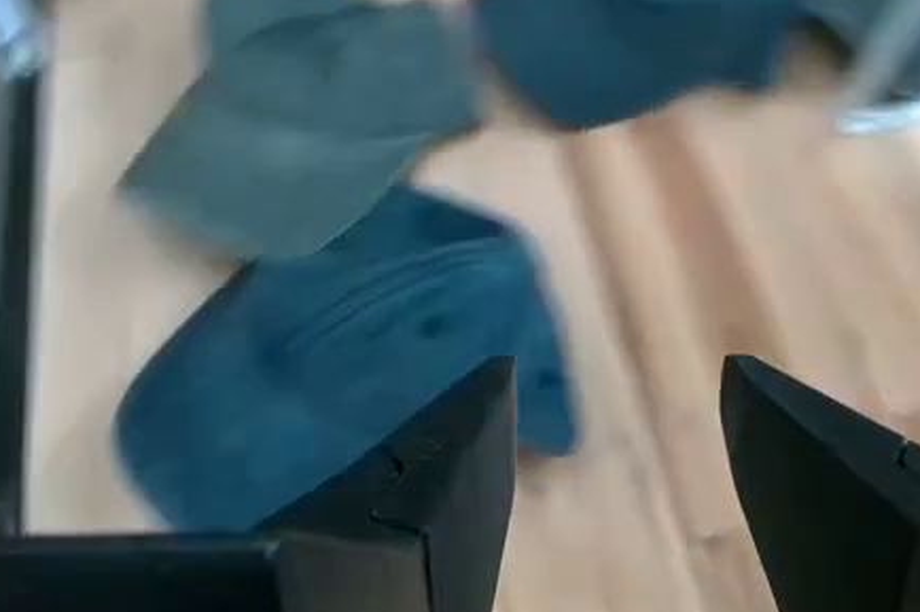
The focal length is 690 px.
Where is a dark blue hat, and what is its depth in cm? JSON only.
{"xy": [342, 333], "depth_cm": 32.2}
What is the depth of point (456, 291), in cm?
33.1
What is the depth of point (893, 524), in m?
0.060
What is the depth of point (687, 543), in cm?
34.5
